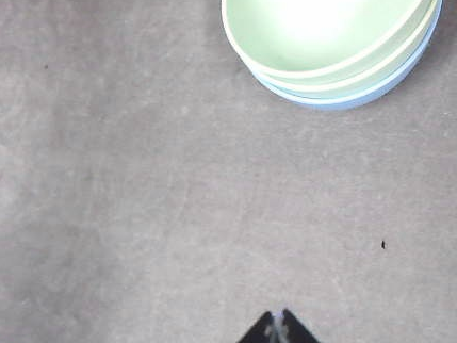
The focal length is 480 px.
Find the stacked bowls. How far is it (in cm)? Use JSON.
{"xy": [333, 31], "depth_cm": 36.7}
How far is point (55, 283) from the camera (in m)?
0.408
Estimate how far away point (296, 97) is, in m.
0.313
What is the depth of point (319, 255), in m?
0.350
